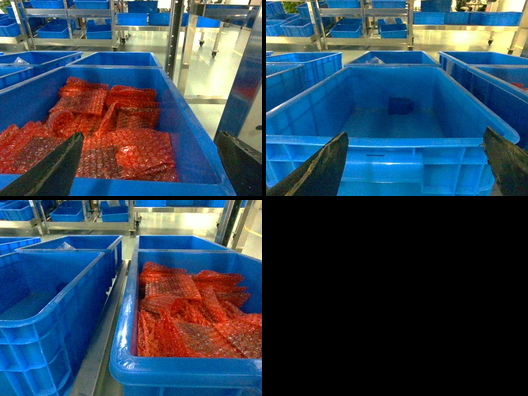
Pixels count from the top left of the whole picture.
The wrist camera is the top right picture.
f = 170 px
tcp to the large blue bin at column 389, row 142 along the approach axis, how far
5.2 cm
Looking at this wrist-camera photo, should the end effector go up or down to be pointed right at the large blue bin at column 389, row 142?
down
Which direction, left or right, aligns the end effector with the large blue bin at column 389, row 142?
left
